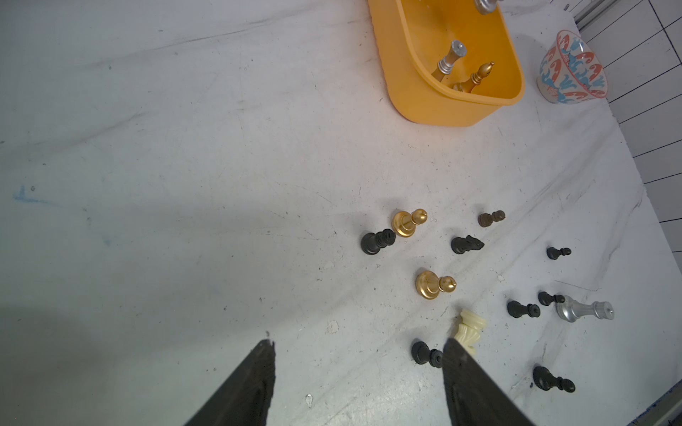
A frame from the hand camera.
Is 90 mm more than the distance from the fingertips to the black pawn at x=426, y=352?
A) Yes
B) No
B) No
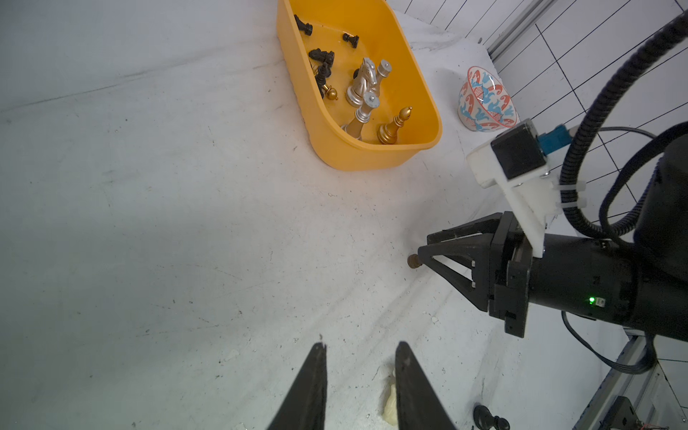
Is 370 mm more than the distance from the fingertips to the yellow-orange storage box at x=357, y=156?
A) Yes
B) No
A) Yes
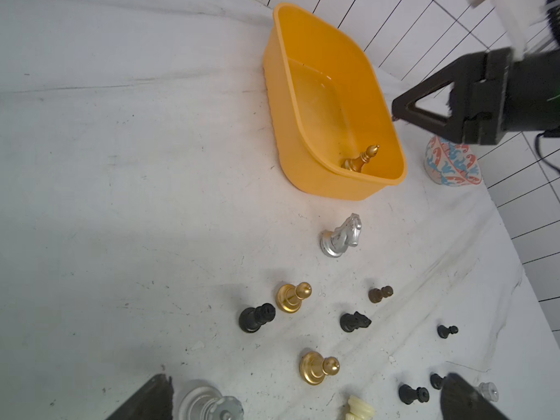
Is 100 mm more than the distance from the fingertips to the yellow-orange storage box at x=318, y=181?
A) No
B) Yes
A) No
